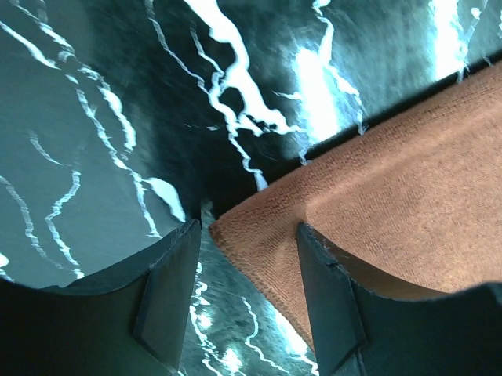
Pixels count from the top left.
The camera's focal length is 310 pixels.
lateral gap to the towel @ column 392, row 172:
7 cm to the right
camera range to the towel @ column 392, row 172:
14 cm
